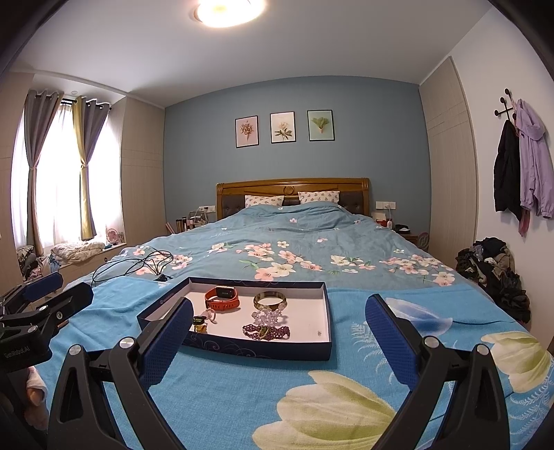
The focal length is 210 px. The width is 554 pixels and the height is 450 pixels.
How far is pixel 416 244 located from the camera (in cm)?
219.3

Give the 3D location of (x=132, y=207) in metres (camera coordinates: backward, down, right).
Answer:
(-2.192, -0.409, -1.819)

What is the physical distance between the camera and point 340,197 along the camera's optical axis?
218.5 centimetres

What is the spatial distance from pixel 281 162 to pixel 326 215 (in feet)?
3.05

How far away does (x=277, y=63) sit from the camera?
1.77m

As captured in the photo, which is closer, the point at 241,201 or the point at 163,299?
the point at 163,299

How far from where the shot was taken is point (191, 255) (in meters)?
1.06

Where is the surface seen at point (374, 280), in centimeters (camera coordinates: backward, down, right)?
(-63.4, 13.2, 31.3)

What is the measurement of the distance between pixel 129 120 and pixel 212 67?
1.23m

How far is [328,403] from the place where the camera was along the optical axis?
16.6cm

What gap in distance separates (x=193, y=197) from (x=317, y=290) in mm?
2684

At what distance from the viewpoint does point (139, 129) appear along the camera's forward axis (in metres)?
2.08

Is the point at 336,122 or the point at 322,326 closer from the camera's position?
the point at 322,326

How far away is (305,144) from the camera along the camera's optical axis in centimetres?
227.9

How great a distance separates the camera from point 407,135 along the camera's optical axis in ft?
6.55

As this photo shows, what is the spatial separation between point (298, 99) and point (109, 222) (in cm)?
282.8

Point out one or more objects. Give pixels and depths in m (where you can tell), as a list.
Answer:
- purple bead bracelet (266, 331)
- gold-brown bangle (270, 299)
- shallow dark-blue box (242, 351): 0.246 m
- orange smartwatch (222, 298)

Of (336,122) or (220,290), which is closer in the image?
(220,290)
